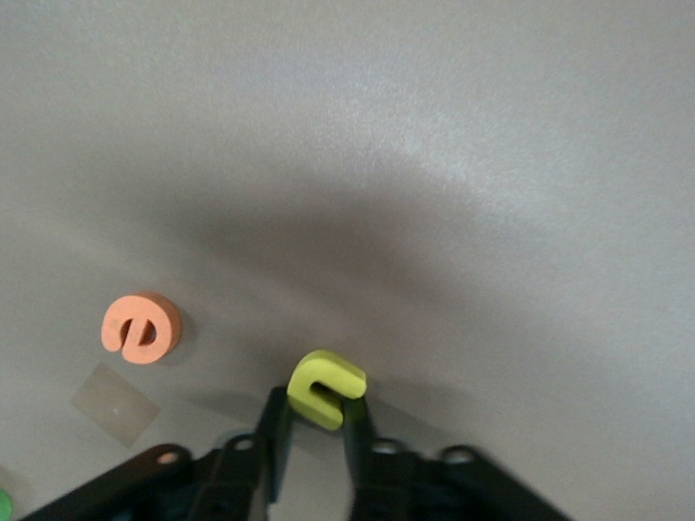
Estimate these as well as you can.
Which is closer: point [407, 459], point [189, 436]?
point [407, 459]

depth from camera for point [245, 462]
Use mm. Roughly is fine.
111 millimetres

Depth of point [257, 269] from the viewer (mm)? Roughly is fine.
149 millimetres

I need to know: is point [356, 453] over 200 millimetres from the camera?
no

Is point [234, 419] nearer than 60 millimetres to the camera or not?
no

